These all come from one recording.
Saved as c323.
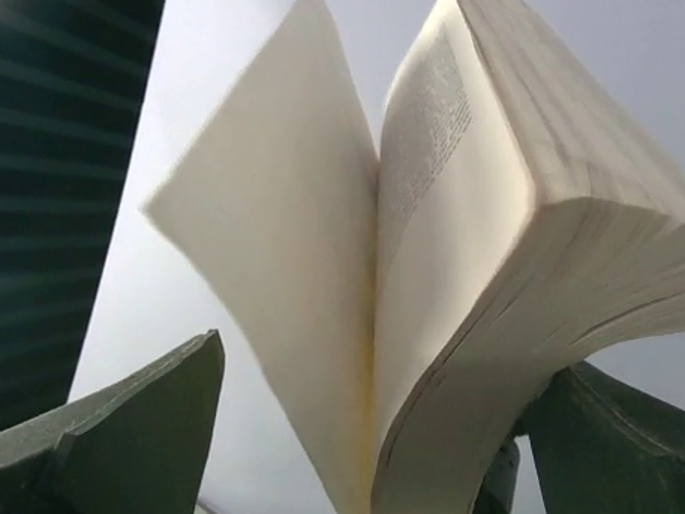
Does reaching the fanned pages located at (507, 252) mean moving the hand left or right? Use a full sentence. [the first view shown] Relative to the end effector, the fanned pages located at (507, 252) falls on the right.
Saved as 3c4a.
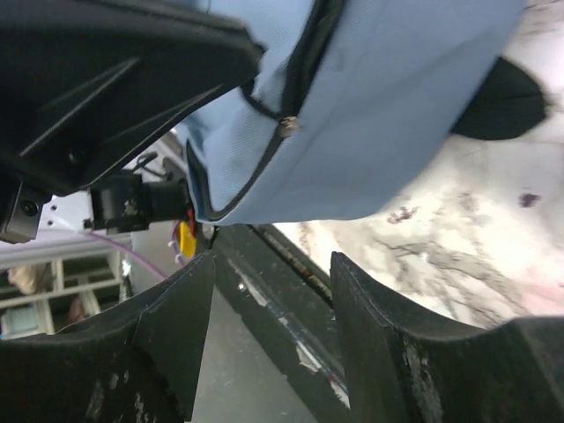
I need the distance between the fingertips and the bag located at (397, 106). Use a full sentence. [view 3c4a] The Euclidean distance from the gripper fingertips to the bag located at (397, 106) is 0.10 meters.
